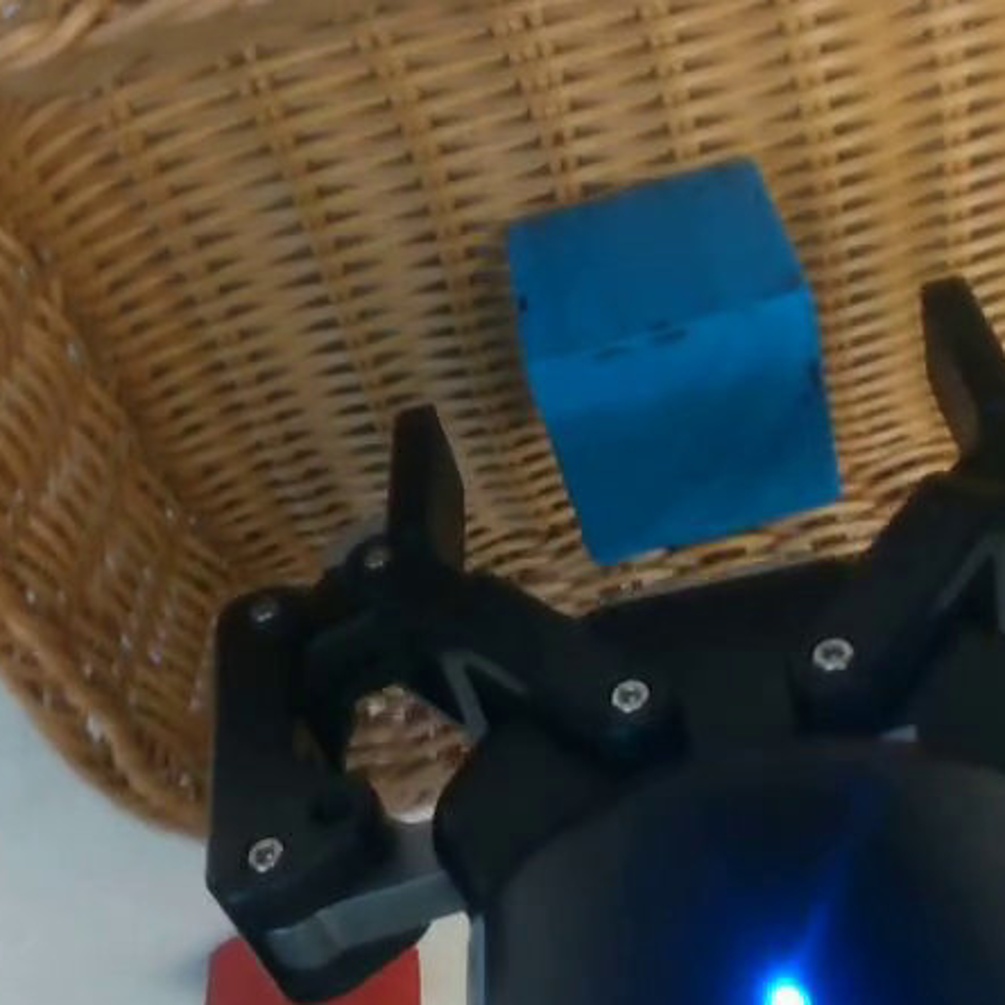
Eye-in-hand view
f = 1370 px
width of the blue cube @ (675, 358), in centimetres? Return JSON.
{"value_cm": 5.1}
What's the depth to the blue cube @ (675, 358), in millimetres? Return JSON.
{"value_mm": 242}
